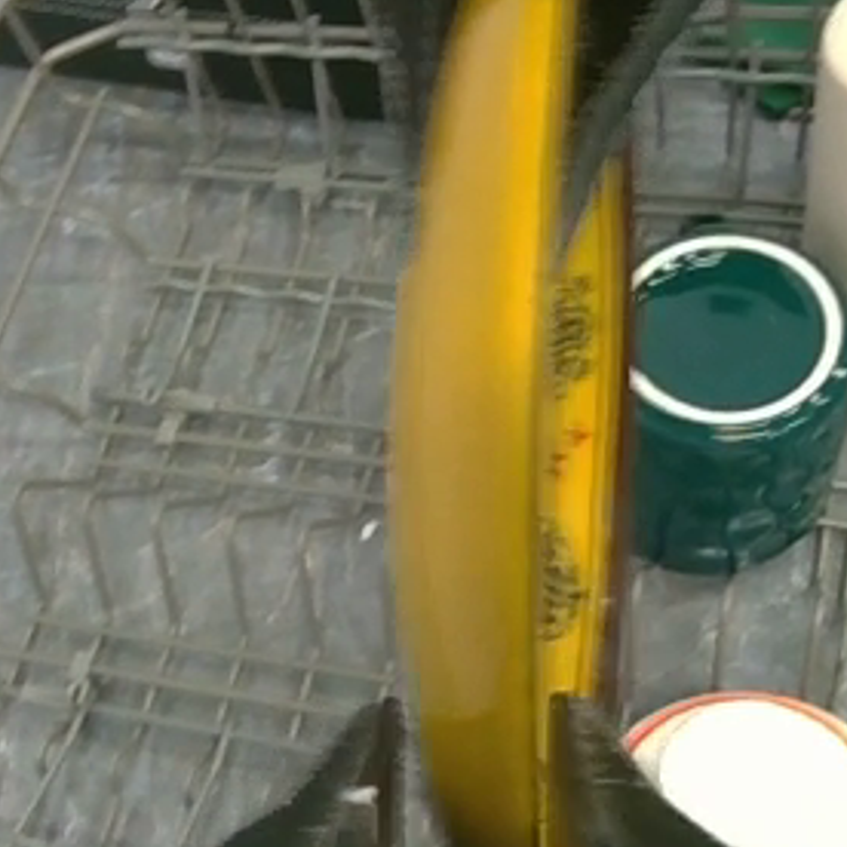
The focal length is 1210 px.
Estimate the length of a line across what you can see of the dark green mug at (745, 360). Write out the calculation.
True size ≈ 11.1 cm
Edges: (745, 237), (745, 566)
Size in the image = 566 - 237 = 329 px
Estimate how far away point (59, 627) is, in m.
0.47
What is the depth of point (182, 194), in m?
0.55
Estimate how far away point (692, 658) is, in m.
0.42
